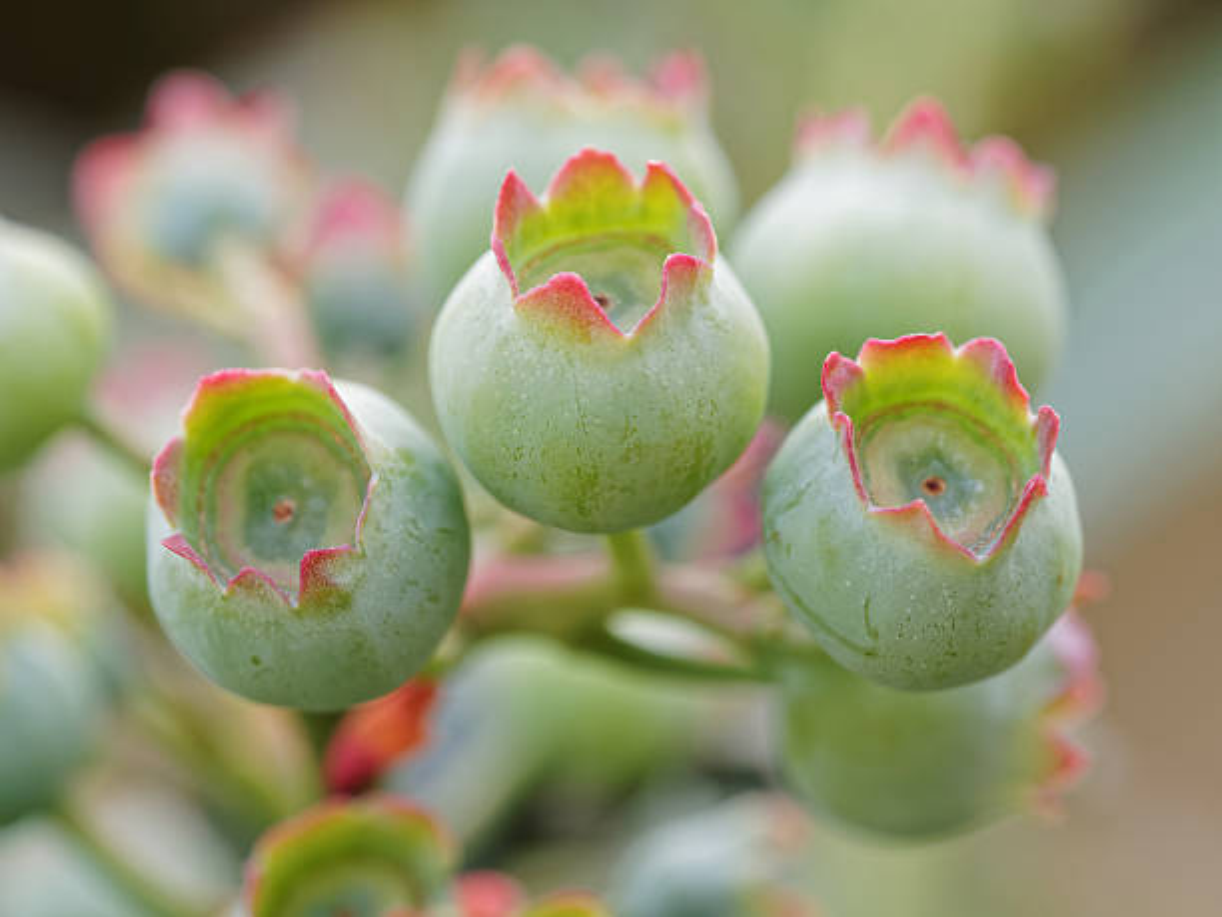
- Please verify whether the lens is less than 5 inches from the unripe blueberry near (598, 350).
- Yes
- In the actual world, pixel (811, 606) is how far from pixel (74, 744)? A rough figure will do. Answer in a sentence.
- They're about 1 inch apart.
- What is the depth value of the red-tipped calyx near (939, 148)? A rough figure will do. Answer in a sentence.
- It's roughly 3 inches from the lens.
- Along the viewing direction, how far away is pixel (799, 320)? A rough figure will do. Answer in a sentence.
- I'd estimate 3 inches.
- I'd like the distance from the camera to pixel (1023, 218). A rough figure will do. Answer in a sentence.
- It's roughly 3 inches from the lens.
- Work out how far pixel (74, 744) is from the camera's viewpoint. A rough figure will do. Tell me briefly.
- Somewhere near 3 inches.
